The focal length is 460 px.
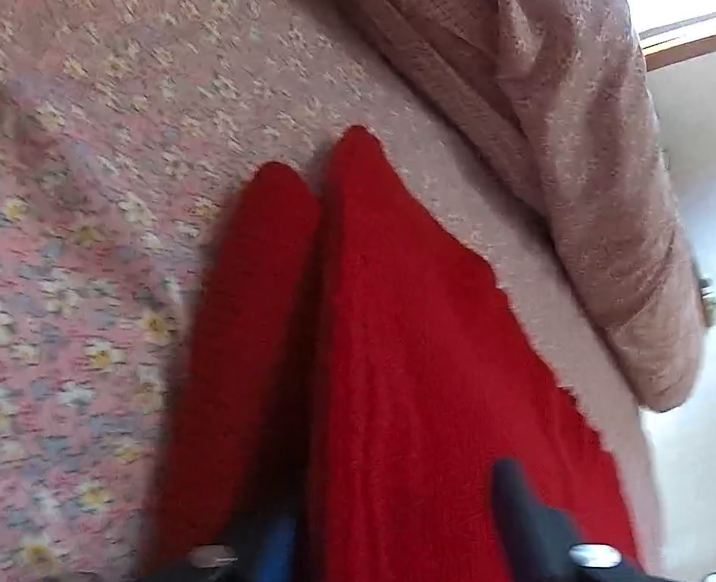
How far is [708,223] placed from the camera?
6.741 ft

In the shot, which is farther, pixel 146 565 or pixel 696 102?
pixel 696 102

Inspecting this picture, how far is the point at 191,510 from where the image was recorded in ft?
0.32

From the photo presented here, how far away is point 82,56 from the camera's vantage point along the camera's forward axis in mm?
122

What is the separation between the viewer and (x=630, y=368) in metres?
0.65

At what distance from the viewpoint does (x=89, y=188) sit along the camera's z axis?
10.8 centimetres

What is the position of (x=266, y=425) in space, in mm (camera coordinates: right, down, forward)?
(-24, 34, 116)

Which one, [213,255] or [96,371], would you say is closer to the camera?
[96,371]

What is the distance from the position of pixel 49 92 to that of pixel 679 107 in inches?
117.32

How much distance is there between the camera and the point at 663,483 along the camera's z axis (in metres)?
1.47

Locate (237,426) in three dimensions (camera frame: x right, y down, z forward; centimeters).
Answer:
(-3.1, 3.3, 11.1)

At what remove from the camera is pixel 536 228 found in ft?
1.52

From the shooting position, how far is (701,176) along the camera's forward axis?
2.26 m

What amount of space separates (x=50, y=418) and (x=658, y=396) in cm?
93.7

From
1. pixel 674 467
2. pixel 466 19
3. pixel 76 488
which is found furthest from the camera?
pixel 674 467

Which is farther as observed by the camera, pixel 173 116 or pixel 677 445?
pixel 677 445

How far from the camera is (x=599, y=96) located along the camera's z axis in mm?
304

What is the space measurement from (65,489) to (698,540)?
1.98 meters

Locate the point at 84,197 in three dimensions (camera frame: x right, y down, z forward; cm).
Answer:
(-7.4, -2.7, 10.7)

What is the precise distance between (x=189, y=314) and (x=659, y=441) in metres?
2.07

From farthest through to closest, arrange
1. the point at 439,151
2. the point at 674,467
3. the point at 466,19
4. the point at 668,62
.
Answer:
the point at 668,62
the point at 674,467
the point at 439,151
the point at 466,19

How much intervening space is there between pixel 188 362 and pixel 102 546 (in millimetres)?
56

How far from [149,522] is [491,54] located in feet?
1.04
